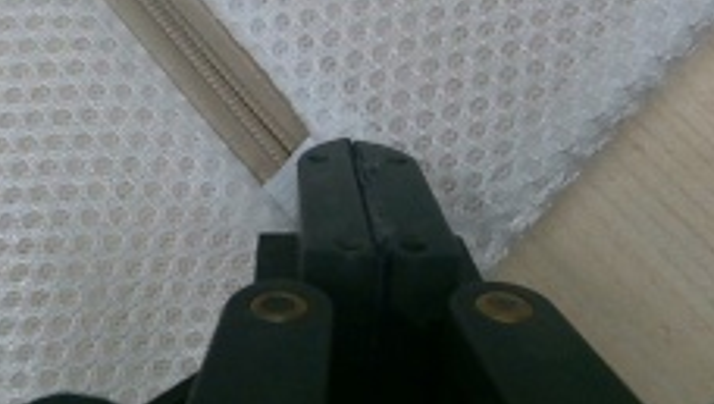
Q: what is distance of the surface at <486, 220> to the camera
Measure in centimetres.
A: 9.5
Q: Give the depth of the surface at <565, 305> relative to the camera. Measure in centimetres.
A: 11.2
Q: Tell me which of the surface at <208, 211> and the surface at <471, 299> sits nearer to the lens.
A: surface at <471, 299>
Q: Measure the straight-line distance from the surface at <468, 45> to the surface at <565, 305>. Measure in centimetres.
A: 4.5
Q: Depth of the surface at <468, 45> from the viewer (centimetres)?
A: 9.4
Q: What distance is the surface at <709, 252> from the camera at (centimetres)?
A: 11.1
